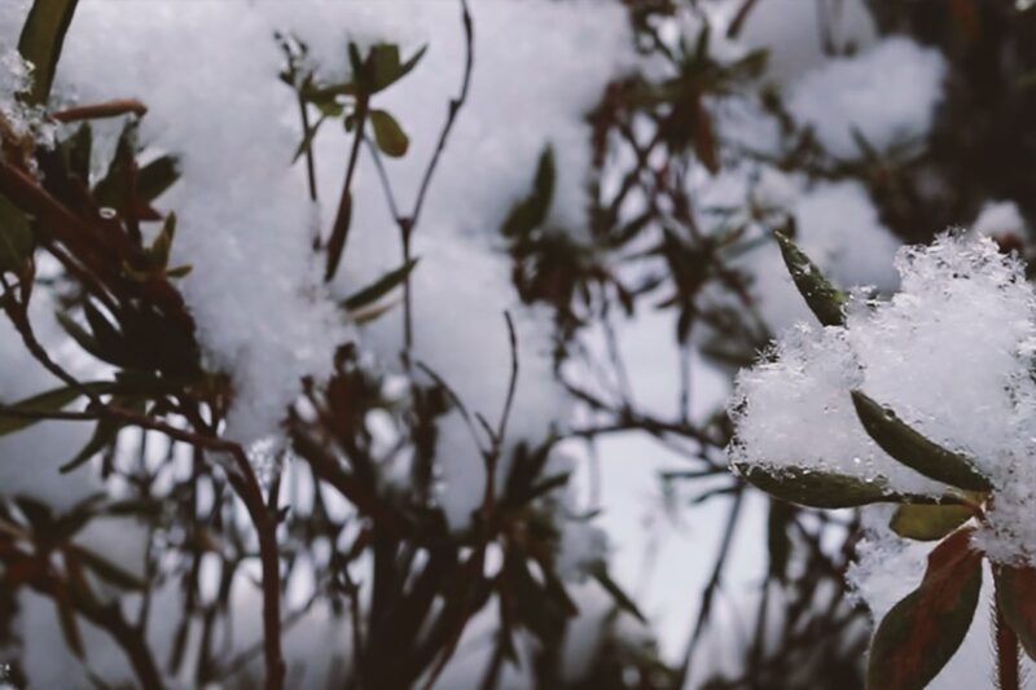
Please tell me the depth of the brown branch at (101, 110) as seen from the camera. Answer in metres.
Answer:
The camera is 0.548 metres from the brown branch at (101, 110).
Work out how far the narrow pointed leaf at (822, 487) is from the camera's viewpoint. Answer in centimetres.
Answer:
That's 41.8 centimetres.
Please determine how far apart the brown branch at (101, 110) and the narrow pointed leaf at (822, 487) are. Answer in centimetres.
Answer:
Just about 25.9 centimetres.
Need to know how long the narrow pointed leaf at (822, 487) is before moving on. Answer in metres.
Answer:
I'd say 0.046 metres.
